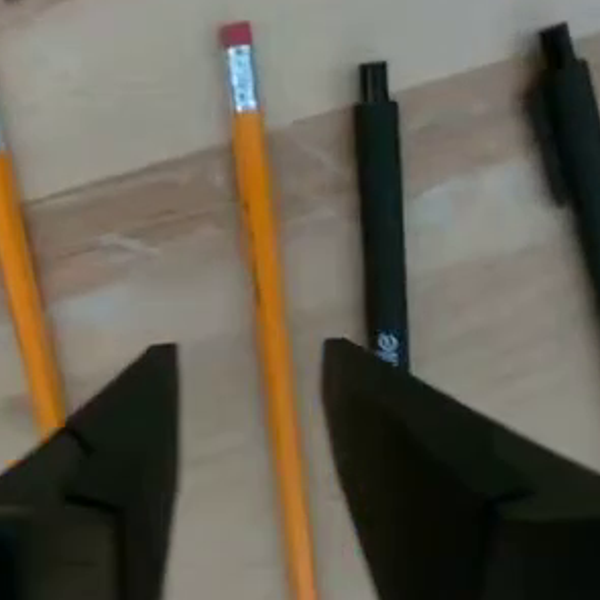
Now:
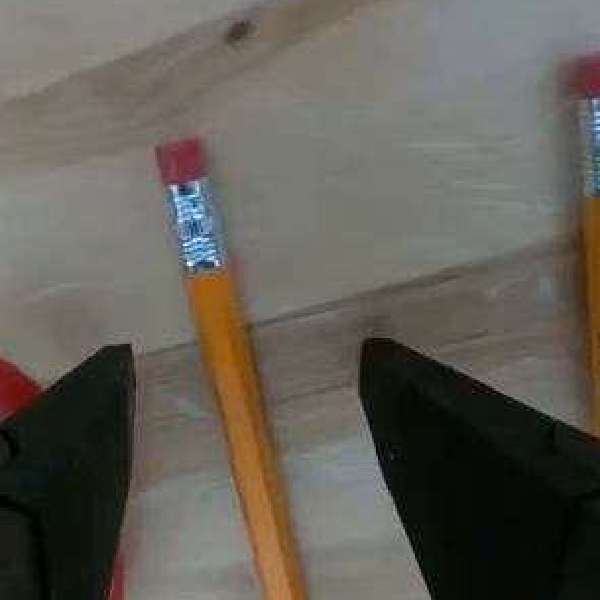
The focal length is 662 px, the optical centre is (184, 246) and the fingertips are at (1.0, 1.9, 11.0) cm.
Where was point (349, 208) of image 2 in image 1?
[89, 119]
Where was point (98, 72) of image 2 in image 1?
out of view
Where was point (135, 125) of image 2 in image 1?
out of view
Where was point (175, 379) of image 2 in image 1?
out of view
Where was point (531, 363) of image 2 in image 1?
[210, 231]
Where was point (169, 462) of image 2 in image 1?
out of view
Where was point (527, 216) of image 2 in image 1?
[201, 129]
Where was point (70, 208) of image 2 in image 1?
out of view
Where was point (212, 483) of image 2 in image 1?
out of view
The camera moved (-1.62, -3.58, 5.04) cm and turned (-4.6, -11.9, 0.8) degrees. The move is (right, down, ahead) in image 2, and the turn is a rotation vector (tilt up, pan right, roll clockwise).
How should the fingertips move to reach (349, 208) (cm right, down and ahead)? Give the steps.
In image 1: (89, 119)
Lens distortion: small
Without the rotation = (89, 119) rotated by (4.6, 11.9, -0.8) degrees = (225, 64)
Disparity in y = 64 - 208 = -144 px
Pixels from centre = 64 - 246 = -182 px
Depth = (focal length × move down - pixels from centre × move ahead) / disparity = (662 × (-3.58) - (-182) × 5.04) / (-144) = (-2369.96 - (-917.28)) / (-144) = -1452.68 / (-144) = 10.1 cm
Right of the camera = (x - centre x) × depth / focal length = (349 - 184) × 10.1 / 662 = 2.5 cm
Down from the camera = (y - centre y) × depth / focal length = (208 - 246) × 10.1 / 662 = -0.6 cm
Offset = (right, down, depth) - fingertips = (2.5, -0.6, 10.1) - (1.0, 1.9, 11.0) = (1.5, -2.5, -0.9) cm
Between the fingers? no
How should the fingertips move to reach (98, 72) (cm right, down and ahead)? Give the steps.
In image 1: out of view, so can't triangulate
Depth by eye ≈ 10.0 cm
Right of the camera = (x - centre x) × depth / focal length = (98 - 184) × 10.0 / 662 = -1.3 cm
Down from the camera = (y - centre y) × depth / focal length = (72 - 246) × 10.0 / 662 = -2.6 cm
Offset = (right, down, depth) - fingertips = (-1.3, -2.6, 10.0) - (1.0, 1.9, 11.0) = (-2.3, -4.5, -1.0) cm
Between the fingers? no
